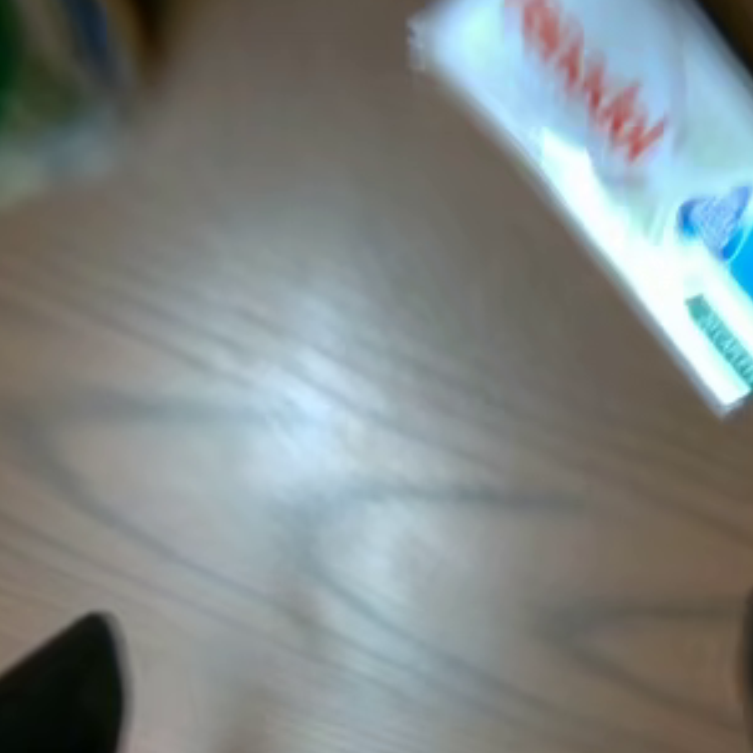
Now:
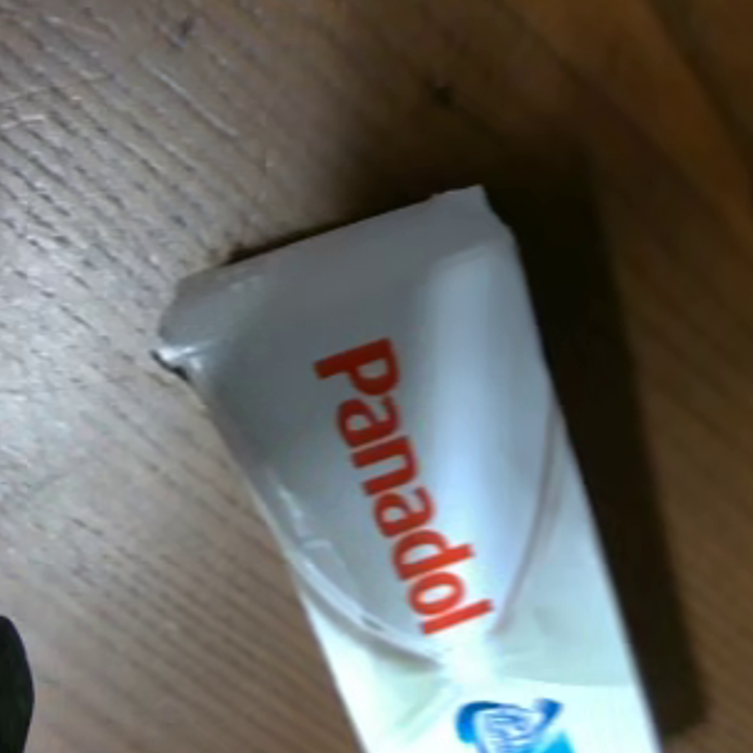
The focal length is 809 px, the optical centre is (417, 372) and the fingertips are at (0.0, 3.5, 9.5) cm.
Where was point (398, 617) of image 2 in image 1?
[611, 154]
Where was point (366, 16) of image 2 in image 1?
out of view
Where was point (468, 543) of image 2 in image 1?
[634, 79]
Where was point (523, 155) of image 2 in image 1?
out of view
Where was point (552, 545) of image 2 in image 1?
[692, 65]
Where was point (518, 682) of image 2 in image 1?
[710, 176]
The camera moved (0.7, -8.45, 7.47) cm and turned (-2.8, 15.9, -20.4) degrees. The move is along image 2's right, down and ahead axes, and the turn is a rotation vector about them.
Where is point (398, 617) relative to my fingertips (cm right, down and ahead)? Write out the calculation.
In image 1: (611, 154)
Lens distortion: small
Without the rotation = (611, 154) rotated by (2.8, -15.9, 20.4) degrees = (457, 162)
Parallax in y = 162 - 617 = -455 px
Pixels from centre = 162 - 372 = -210 px
Depth = (focal length · move down - pixels from centre · move ahead) / parallax = (809 · (-8.45) - (-210) · 7.47) / (-455) = (-6836.05 - (-1568.7)) / (-455) = -5267.35 / (-455) = 11.6 cm
Right of the camera = (x - centre x) · depth / focal length = (398 - 417) · 11.6 / 809 = -0.3 cm
Down from the camera = (y - centre y) · depth / focal length = (617 - 372) · 11.6 / 809 = 3.5 cm
From the fingertips = (right, down, depth) - fingertips = (-0.3, 3.5, 11.6) - (0.0, 3.5, 9.5) = (-0.3, 0.0, 2.1) cm
If I closed now, would that point be between the fingertips? no
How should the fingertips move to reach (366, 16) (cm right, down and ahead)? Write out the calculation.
In image 1: out of view, so can't triangulate
Depth ≈ 11.7 cm
Right of the camera = (x - centre x) · depth / focal length = (366 - 417) · 11.7 / 809 = -0.7 cm
Down from the camera = (y - centre y) · depth / focal length = (16 - 372) · 11.7 / 809 = -5.1 cm
From the fingertips = (right, down, depth) - fingertips = (-0.7, -5.1, 11.7) - (0.0, 3.5, 9.5) = (-0.7, -8.6, 2.2) cm
If I closed now, would that point be between the fingertips? no
